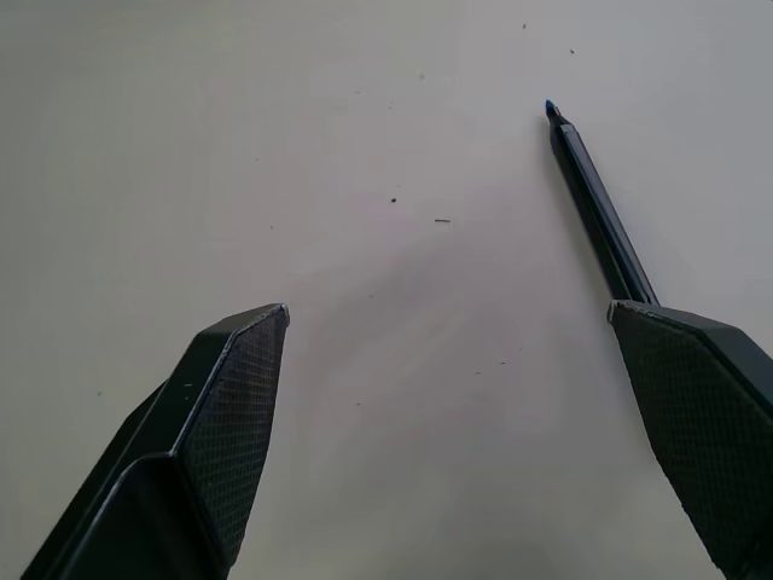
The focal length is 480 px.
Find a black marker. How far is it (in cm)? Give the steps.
Location: (623, 272)
Endpoints: (580, 212), (608, 199)
Size in the image = √((608 - 580)² + (212 - 199)²) = 31 px
Actual size ≈ 1.0 cm
Depth = focal length × actual size / size in the image = 480 × 1.0 / 31 = 15.5 cm
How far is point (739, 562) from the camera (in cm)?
6.4
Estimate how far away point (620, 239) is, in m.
0.16
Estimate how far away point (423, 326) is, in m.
0.15
